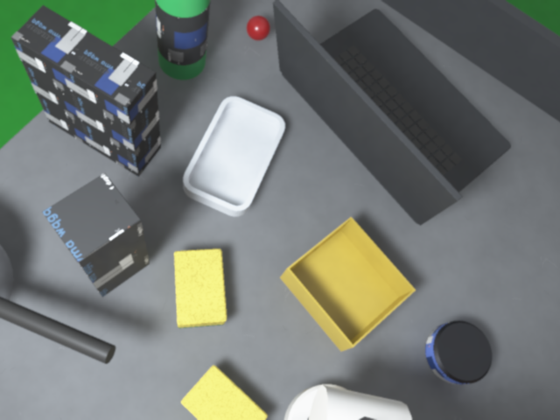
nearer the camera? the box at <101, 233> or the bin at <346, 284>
The box

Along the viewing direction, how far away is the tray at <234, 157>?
83.2 cm

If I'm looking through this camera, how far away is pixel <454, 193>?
64.0 cm

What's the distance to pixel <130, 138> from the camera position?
68.5 cm

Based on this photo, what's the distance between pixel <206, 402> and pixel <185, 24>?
49.9 cm

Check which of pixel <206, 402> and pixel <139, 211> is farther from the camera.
Pixel <139, 211>

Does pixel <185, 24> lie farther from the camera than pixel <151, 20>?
No

